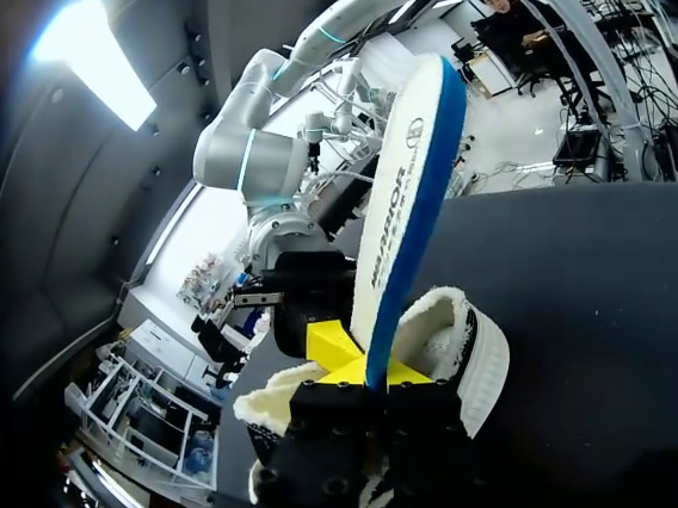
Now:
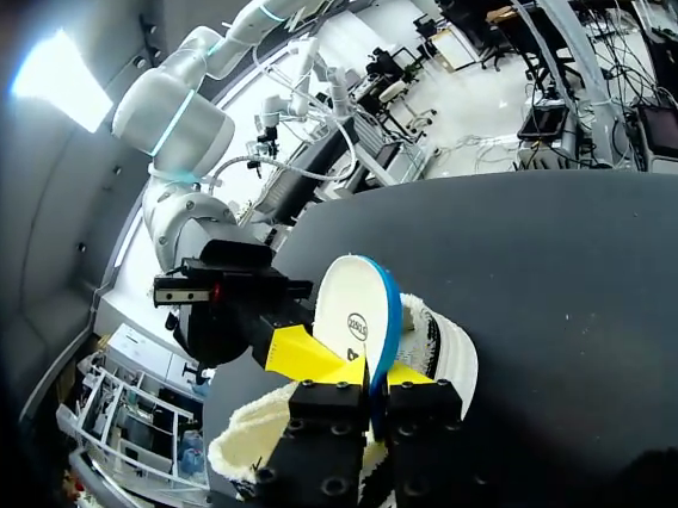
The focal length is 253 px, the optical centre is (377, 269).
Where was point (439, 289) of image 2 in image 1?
[478, 290]
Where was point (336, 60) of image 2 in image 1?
[377, 81]
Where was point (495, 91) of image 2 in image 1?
[531, 117]
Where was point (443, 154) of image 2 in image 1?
[480, 180]
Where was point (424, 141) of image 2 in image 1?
[462, 166]
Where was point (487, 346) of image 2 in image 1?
[519, 339]
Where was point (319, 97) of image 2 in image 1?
[361, 117]
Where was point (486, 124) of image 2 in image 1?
[522, 151]
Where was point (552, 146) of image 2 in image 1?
[585, 171]
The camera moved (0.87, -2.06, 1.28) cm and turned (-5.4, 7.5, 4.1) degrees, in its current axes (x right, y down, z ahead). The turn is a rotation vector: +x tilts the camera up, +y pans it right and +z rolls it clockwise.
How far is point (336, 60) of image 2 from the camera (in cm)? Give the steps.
Same point in image 1: (377, 81)
Lens distortion: too large to triangulate
Estimated depth: about 385.4 cm
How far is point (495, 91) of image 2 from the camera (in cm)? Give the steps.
Same point in image 1: (531, 117)
Lens distortion: too large to triangulate
Estimated depth: about 180.6 cm
